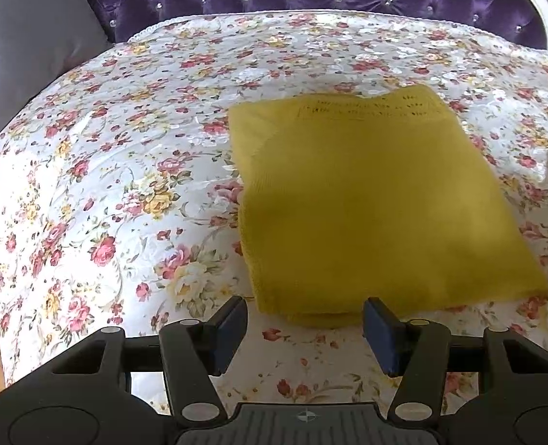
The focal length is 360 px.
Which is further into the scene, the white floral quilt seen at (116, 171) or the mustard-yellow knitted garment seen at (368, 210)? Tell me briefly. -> Looks like the white floral quilt.
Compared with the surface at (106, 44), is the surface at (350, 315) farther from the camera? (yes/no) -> no
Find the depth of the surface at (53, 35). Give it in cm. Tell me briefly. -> 48.2 centimeters.
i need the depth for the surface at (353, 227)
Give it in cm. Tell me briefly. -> Maybe 22.5 centimeters.
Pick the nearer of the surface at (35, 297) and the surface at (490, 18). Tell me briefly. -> The surface at (35, 297) is closest.
